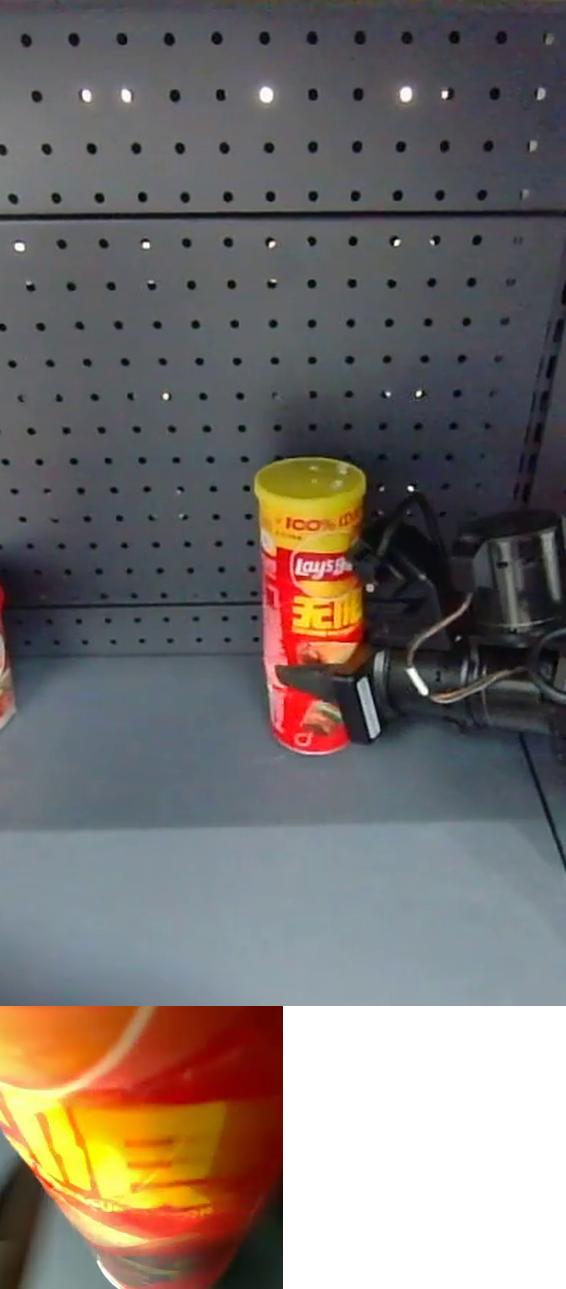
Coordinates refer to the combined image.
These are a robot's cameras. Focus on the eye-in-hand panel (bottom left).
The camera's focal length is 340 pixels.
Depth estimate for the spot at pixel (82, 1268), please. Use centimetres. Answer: Roughly 17.3 centimetres
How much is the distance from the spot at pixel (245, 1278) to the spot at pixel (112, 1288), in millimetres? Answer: Roughly 63 millimetres
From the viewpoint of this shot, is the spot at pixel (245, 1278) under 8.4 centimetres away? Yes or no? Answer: No
